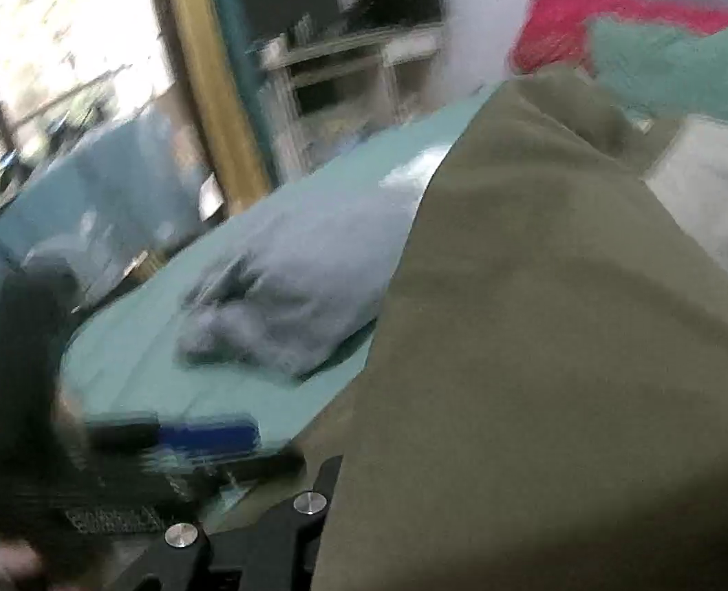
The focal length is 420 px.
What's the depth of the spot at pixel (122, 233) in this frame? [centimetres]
102.0 cm
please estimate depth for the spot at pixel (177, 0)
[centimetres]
124.7 cm
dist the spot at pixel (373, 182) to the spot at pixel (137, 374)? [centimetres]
55.2 cm
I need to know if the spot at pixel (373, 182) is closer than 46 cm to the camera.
nope
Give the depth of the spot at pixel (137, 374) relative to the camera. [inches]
20.5 in
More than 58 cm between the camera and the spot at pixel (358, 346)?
nope
